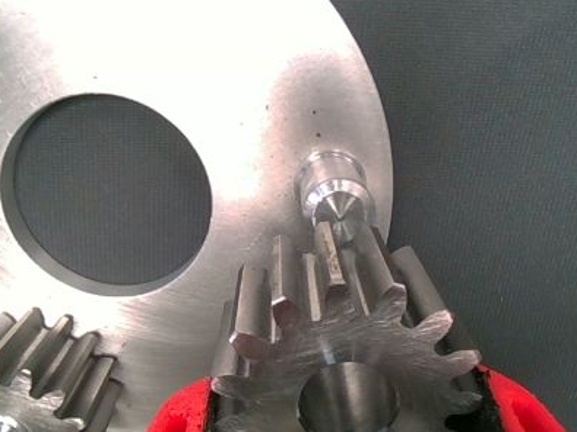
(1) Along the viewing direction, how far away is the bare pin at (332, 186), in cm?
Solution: about 11.0 cm
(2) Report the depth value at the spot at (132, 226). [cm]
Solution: about 14.5 cm
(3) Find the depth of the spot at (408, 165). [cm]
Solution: about 14.1 cm
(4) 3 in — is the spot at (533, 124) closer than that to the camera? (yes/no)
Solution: no
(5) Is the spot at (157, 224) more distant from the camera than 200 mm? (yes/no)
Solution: no
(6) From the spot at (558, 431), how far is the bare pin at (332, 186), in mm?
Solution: about 57 mm
